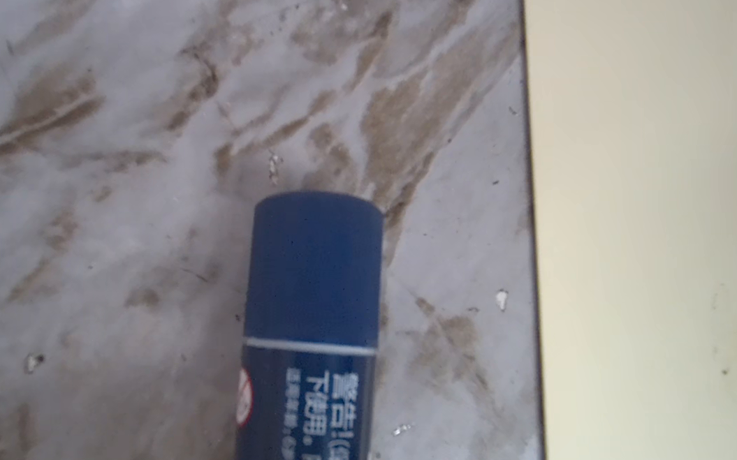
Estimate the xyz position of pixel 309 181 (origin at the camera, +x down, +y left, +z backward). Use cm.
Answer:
(-1.0, 1.4, -10.7)

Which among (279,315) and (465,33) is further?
(465,33)

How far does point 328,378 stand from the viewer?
0.077m

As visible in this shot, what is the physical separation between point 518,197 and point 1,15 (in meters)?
0.122

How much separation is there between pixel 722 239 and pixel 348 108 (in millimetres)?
95

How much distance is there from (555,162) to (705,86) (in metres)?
0.044

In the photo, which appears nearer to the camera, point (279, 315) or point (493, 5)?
point (279, 315)

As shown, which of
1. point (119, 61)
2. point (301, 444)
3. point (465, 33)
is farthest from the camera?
point (465, 33)

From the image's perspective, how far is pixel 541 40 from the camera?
12.9 cm

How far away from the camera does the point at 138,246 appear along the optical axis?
94 millimetres

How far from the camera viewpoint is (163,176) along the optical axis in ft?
0.322

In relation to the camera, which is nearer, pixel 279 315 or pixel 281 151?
pixel 279 315

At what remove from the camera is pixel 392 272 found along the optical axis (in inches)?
4.28

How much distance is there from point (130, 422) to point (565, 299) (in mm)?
101

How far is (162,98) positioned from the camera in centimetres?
10.1

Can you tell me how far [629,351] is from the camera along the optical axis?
12.0 cm

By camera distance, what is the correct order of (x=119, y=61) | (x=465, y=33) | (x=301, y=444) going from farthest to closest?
1. (x=465, y=33)
2. (x=119, y=61)
3. (x=301, y=444)

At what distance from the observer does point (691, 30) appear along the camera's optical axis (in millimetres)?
142

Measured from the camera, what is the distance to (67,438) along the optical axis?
8.2 cm

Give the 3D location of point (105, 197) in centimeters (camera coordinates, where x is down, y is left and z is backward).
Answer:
(-0.7, 5.7, -9.4)

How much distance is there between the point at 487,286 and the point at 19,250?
0.103m

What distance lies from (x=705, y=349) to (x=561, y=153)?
5.5cm

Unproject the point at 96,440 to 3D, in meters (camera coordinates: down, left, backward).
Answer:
(0.040, 0.056, -0.084)
